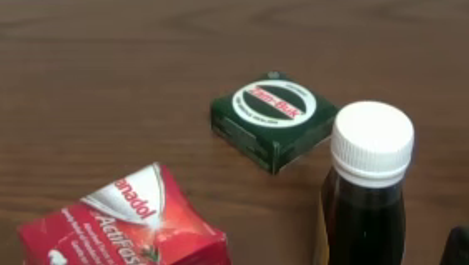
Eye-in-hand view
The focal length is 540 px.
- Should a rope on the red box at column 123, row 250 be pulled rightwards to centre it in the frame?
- yes
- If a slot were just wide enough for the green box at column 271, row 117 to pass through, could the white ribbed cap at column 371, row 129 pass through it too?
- yes
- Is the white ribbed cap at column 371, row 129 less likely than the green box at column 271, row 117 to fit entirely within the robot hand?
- no
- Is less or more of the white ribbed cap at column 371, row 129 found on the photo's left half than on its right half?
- less
